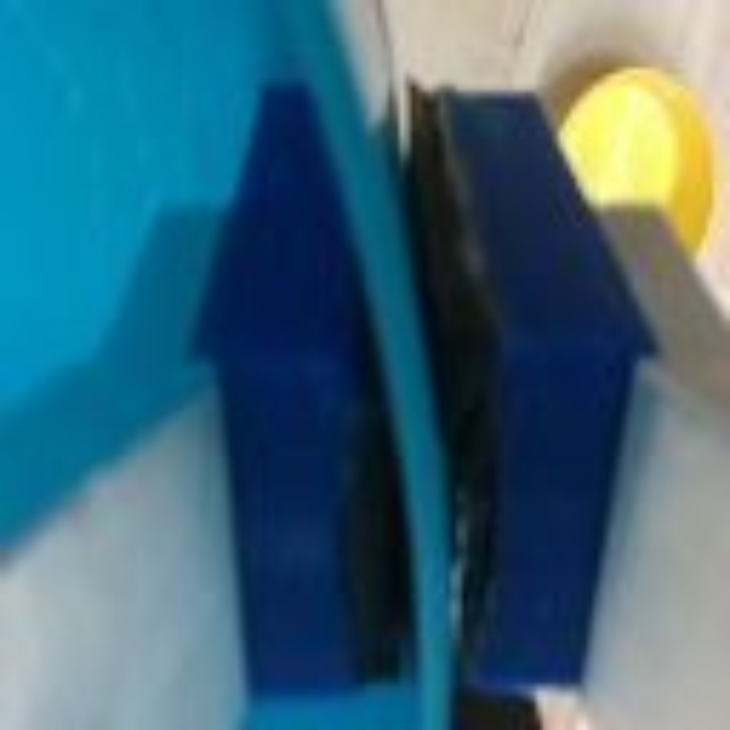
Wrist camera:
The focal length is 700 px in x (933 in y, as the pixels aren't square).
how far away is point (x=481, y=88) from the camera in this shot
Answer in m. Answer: I'd estimate 0.51 meters.
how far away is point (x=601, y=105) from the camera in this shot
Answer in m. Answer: I'd estimate 0.50 meters.
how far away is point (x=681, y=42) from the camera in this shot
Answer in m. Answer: I'd estimate 0.49 meters.
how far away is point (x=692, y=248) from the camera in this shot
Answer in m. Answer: I'd estimate 0.49 meters.
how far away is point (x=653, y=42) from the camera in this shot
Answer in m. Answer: I'd estimate 0.49 meters.
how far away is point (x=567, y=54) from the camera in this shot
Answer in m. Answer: I'd estimate 0.50 meters.
